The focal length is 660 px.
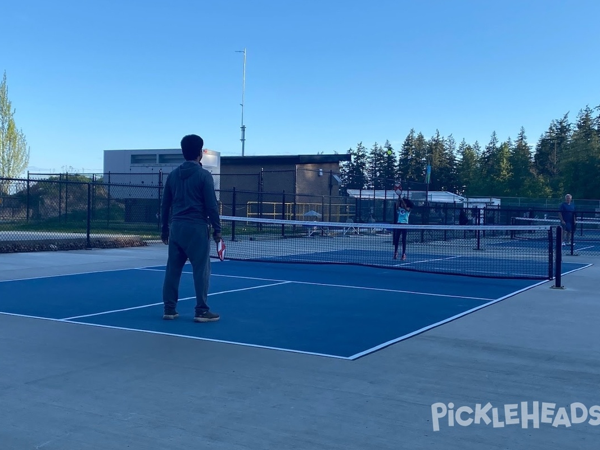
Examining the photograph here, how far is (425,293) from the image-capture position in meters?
10.7

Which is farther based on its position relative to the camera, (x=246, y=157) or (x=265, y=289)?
(x=246, y=157)

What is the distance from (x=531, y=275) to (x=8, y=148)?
3506 centimetres

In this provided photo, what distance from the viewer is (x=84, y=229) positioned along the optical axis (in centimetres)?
2664

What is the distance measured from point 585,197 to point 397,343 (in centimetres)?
6606

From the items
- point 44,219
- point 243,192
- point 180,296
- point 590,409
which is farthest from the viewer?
point 44,219

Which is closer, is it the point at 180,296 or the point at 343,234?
the point at 180,296

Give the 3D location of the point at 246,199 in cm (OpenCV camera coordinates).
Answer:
(-312, -148, 3801)

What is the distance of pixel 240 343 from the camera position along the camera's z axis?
654 centimetres

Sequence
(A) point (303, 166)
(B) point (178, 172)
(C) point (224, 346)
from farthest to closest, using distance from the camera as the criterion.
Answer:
(A) point (303, 166)
(B) point (178, 172)
(C) point (224, 346)

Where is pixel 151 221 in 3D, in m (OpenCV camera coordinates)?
(-7.13, -0.15, 31.56)

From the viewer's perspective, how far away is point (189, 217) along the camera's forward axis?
24.9ft

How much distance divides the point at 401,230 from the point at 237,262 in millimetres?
5026

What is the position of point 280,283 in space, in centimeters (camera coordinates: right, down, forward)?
(-35, 103, 1165)

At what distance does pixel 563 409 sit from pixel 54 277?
30.8ft

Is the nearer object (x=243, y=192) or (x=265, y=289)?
(x=265, y=289)

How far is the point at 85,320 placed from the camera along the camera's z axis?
25.0ft

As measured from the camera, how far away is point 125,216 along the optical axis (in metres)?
33.0

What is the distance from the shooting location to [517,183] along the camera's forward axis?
79.3 metres

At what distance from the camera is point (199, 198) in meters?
7.63

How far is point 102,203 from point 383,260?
73.9ft

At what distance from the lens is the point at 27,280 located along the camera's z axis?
11.1 m

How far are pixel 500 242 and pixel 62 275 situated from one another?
2047 centimetres
